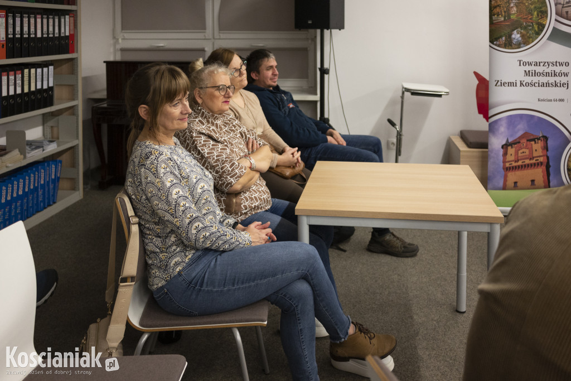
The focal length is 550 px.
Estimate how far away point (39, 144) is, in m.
4.082
